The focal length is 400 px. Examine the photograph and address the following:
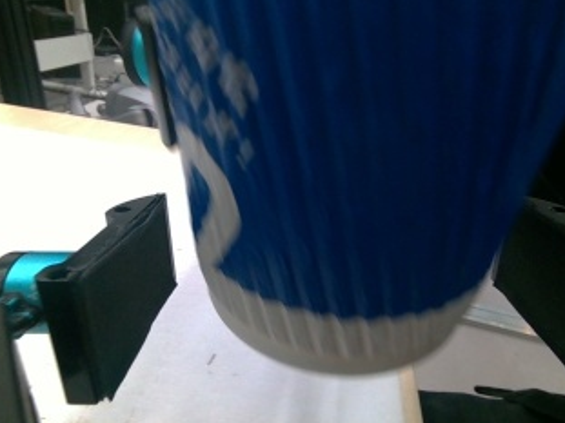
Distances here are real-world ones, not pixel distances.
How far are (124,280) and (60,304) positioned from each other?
0.052ft

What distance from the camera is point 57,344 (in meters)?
0.08

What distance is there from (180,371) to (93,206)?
201mm

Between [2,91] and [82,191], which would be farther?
[2,91]

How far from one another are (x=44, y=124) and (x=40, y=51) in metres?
1.87

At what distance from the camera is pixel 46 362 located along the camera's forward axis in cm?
22.3

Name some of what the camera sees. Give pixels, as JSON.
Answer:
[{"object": "blue ribbed paper cup", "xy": [367, 164]}]

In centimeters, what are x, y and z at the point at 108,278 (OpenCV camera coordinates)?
(-3.7, 1.4, 8.4)

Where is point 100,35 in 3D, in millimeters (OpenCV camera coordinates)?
(-1586, -1546, 3496)

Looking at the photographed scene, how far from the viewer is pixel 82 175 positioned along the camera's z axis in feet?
1.34

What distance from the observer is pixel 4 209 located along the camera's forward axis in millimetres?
342

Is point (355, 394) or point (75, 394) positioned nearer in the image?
point (75, 394)

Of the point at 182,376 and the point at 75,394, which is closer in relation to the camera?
the point at 75,394

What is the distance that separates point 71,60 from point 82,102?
0.895 feet

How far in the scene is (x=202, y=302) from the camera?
0.27 metres

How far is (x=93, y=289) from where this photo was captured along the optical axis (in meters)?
0.08

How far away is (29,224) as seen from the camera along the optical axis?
1.076ft

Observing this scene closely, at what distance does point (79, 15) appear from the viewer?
2.50 m
